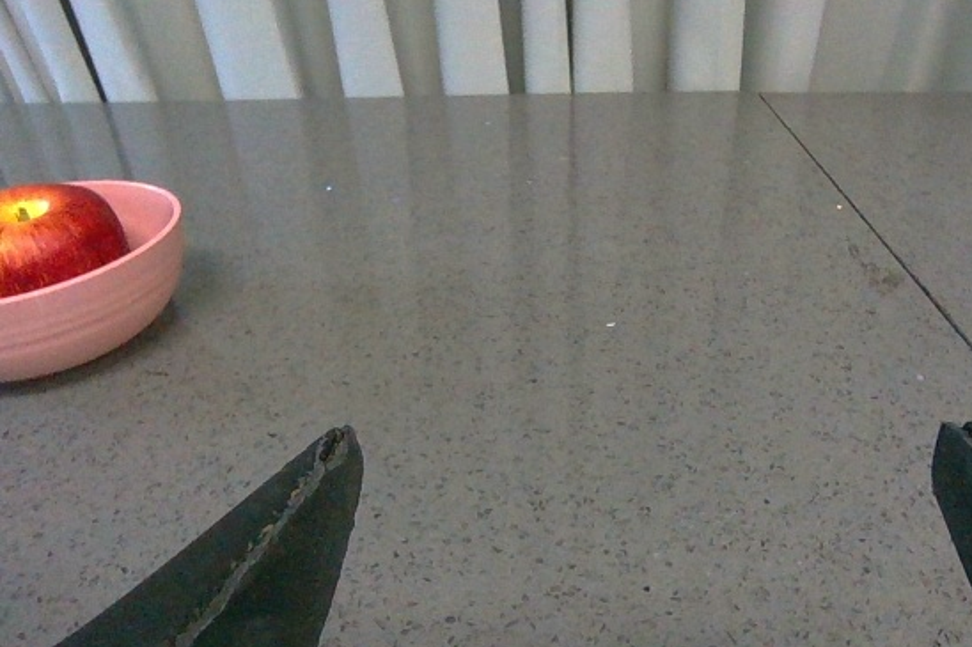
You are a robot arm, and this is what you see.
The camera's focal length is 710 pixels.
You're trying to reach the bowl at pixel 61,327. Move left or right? Left.
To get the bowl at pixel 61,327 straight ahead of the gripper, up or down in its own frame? Down.
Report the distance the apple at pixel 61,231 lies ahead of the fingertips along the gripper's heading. Roughly 22.2 centimeters.
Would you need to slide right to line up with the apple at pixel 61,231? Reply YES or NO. NO.
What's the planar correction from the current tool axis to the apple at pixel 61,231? Left 24.9 centimeters, then down 7.5 centimeters.
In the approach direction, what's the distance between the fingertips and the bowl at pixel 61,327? Roughly 16.7 centimeters.
